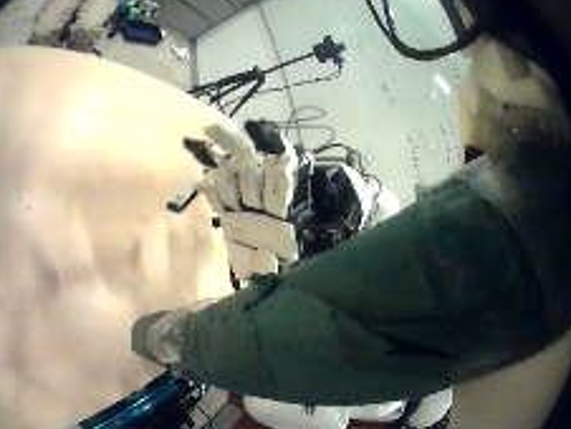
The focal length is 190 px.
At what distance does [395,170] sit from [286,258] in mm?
1095

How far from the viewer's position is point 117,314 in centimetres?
22.8

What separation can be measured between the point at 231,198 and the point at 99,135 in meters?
0.357

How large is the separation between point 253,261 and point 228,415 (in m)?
1.981

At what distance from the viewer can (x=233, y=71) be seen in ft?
4.474

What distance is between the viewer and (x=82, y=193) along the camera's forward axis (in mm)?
213

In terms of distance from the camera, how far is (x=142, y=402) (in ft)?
0.723

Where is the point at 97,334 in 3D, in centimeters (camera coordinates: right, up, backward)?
(-31.9, -20.1, -17.8)

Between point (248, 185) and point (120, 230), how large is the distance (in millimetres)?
308

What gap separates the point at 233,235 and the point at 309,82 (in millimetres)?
899

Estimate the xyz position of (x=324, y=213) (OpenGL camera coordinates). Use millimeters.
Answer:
(42, 2, -207)

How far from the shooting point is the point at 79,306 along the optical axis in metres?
0.167

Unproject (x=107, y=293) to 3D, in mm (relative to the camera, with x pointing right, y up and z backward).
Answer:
(-314, -135, -222)

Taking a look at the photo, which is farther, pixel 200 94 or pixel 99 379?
pixel 200 94

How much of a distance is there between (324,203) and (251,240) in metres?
0.089

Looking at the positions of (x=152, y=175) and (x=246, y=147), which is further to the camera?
(x=152, y=175)

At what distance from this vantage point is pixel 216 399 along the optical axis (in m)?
1.120

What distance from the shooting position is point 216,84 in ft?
2.498

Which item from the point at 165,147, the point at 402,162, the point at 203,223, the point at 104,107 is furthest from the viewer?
the point at 402,162

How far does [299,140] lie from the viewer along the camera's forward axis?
1.192 m

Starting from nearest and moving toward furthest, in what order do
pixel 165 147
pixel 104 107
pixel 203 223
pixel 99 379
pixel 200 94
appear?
pixel 99 379 → pixel 104 107 → pixel 165 147 → pixel 203 223 → pixel 200 94

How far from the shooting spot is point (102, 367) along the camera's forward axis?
0.524ft
